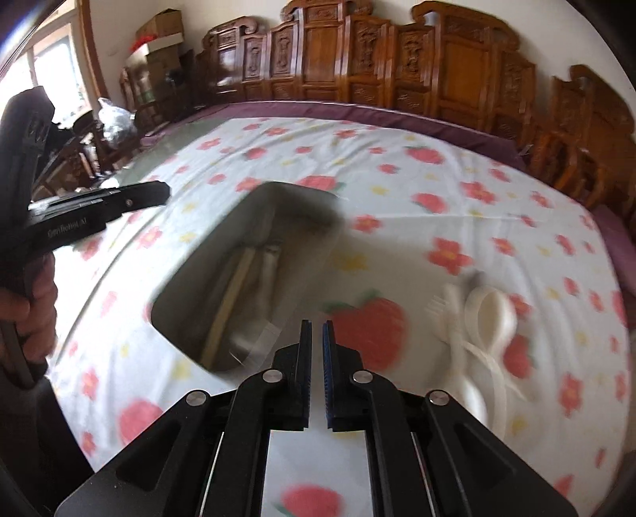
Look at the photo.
Q1. Pick the farther one: the point at [258, 259] or the point at [304, 306].
A1. the point at [258, 259]

Q2. which one is more distant the white fork at [442, 314] or the point at [329, 441]
A2. the white fork at [442, 314]

Q3. Compute the depth of the point at [435, 116] in camera coordinates.
A3. 34.3 in

Q4. closest to cam between the point at [508, 295] and the point at [169, 150]?
A4. the point at [508, 295]

Q5. please estimate depth for the point at [268, 158]
A5. 17.2 in

